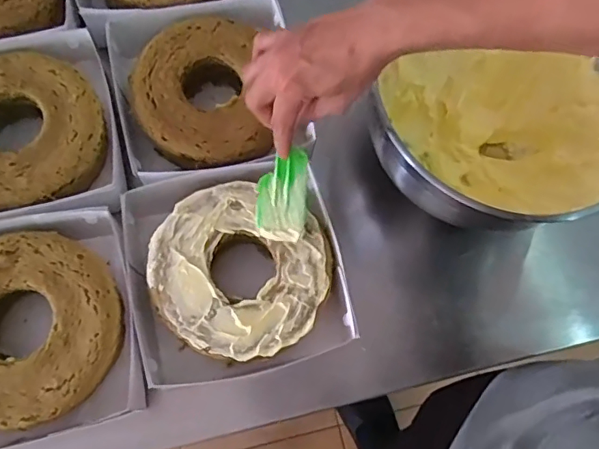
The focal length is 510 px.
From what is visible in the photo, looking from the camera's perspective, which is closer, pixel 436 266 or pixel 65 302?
pixel 65 302

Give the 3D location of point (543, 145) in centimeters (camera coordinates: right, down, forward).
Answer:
(30.4, -9.9, 64.3)

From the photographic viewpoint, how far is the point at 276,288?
52.1 centimetres

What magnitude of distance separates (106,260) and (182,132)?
0.167m

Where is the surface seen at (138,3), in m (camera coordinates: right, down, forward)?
(-0.193, -0.266, 0.617)

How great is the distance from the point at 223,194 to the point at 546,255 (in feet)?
1.371

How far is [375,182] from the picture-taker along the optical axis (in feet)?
2.225

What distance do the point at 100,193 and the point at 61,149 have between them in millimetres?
64

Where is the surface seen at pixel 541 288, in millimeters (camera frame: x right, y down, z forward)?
(310, 81, 659)

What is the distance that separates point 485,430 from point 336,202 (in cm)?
32.7

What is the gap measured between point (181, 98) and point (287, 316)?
271 millimetres

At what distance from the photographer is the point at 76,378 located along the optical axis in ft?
1.563

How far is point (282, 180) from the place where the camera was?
1.690 feet

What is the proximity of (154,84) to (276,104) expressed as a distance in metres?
0.215

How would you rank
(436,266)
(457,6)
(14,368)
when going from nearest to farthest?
(457,6) < (14,368) < (436,266)

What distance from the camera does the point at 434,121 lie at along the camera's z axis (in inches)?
25.73

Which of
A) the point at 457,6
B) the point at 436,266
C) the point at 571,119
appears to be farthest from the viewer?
the point at 436,266

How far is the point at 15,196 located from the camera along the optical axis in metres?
0.530

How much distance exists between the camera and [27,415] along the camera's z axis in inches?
18.24

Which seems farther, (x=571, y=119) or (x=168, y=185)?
(x=571, y=119)

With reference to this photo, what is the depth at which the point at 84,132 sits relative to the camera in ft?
1.829

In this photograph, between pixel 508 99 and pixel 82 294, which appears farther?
pixel 508 99

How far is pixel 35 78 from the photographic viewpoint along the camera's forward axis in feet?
1.907
